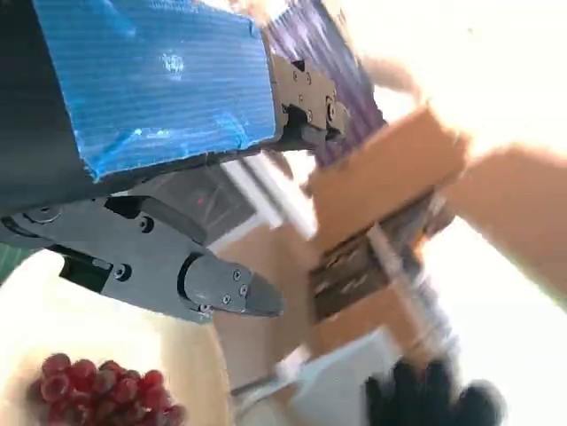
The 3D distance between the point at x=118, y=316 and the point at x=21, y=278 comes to 11.7 cm.
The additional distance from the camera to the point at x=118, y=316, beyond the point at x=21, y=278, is 9.8 cm.
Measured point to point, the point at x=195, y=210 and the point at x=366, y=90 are 94.9 cm apart.
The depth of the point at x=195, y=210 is 167.8 cm.
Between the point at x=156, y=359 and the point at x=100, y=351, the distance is 6.5 cm.
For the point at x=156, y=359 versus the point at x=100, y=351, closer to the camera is the point at x=100, y=351.
